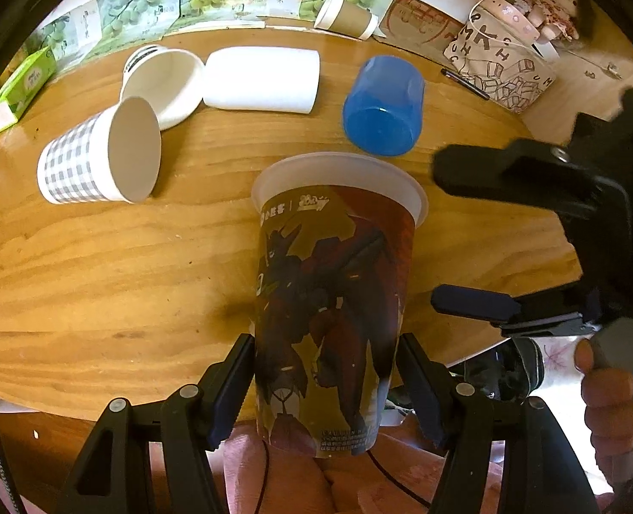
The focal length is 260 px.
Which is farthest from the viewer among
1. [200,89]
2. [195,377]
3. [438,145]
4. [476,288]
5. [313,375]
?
[438,145]

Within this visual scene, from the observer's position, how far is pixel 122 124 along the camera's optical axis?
0.337 ft

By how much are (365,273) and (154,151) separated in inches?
6.55

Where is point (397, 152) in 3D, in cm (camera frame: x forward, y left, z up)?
(19.5, -6.5, 8.6)

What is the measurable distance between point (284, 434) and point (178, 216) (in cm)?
14.3

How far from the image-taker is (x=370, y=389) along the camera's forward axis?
84 millimetres

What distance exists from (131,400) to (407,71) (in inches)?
13.10

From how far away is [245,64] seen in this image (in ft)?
0.50

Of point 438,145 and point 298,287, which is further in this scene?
point 438,145

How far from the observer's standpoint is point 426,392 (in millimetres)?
71

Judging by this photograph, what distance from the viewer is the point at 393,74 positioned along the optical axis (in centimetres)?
18.2

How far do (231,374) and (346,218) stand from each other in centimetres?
6.7

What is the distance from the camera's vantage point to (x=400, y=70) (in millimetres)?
185

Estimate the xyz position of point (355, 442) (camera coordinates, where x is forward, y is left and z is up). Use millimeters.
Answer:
(80, -14, -69)

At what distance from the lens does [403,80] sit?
182 millimetres

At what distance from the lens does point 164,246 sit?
147mm

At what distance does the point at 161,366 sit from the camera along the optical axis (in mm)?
125

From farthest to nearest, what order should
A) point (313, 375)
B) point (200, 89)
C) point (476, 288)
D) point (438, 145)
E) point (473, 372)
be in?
point (473, 372) → point (438, 145) → point (476, 288) → point (200, 89) → point (313, 375)

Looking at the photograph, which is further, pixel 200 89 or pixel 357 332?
pixel 200 89

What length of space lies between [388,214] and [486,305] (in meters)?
0.09

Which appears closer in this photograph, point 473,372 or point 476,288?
point 476,288

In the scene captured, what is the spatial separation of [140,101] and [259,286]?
14.2 centimetres

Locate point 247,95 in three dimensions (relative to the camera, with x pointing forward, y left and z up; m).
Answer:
(0.167, 0.052, 0.123)
